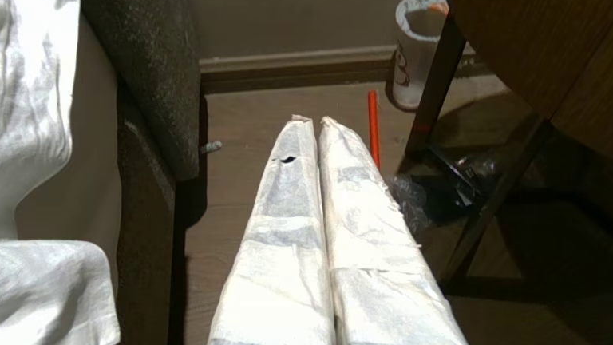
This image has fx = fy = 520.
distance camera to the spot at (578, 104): 13 in
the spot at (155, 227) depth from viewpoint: 23 in
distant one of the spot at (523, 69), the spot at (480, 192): The spot at (480, 192)
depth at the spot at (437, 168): 35 in
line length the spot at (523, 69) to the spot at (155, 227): 16 in
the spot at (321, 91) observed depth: 39 in
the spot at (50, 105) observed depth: 11 in
